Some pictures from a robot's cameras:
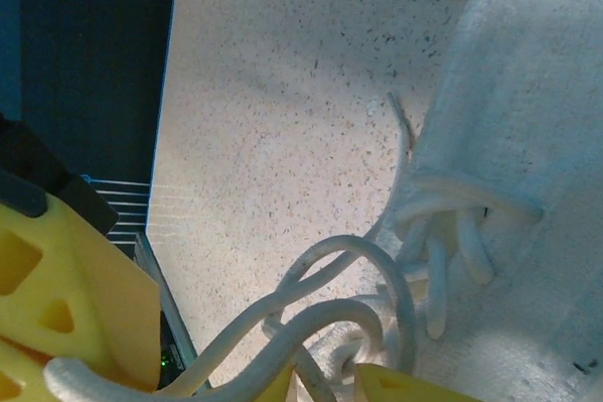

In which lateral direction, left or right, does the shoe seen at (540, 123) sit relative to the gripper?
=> Right
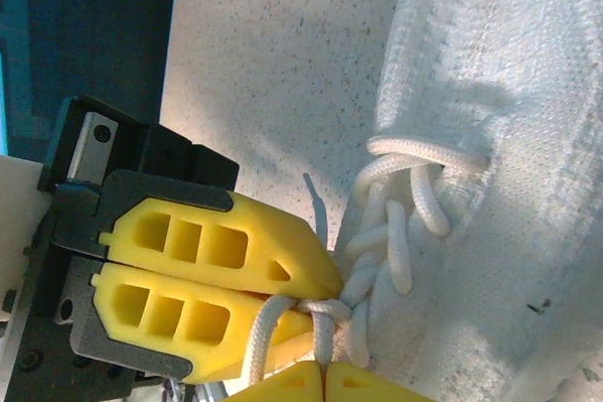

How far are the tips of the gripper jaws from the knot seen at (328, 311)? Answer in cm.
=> 1.7 cm
